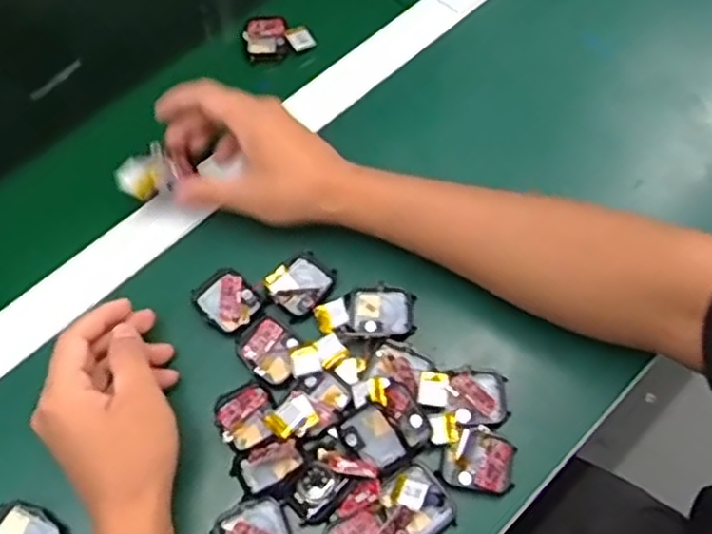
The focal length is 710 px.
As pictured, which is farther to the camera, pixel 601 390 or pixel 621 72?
pixel 621 72

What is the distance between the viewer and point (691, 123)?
0.556 metres

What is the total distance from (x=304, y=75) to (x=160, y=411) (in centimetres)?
31.8

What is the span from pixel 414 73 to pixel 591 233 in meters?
0.276

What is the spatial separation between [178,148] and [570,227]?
276 millimetres

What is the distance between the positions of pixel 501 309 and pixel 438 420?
9.2cm

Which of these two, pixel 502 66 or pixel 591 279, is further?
pixel 502 66

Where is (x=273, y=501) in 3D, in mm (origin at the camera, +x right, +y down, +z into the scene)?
(-50, 142, 429)

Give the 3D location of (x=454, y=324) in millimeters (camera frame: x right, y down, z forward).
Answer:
(68, 40, 488)

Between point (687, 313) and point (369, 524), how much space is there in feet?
0.739

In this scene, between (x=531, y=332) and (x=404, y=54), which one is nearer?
(x=531, y=332)

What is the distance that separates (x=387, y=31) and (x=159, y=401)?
38.9 cm

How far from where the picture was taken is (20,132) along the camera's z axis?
3.385 feet

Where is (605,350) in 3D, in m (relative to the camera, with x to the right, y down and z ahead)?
(0.163, 0.054, 0.464)

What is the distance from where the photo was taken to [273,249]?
0.503 metres

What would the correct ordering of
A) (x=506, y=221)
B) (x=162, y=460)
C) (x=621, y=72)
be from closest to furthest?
(x=162, y=460) < (x=506, y=221) < (x=621, y=72)

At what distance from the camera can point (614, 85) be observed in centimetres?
60.9

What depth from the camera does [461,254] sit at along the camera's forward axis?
0.469 m

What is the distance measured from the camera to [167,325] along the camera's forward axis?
48.3cm

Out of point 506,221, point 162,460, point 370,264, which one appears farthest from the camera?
point 370,264

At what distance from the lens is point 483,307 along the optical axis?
488 mm

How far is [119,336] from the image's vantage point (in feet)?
1.412

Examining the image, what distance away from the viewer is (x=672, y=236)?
1.368 ft
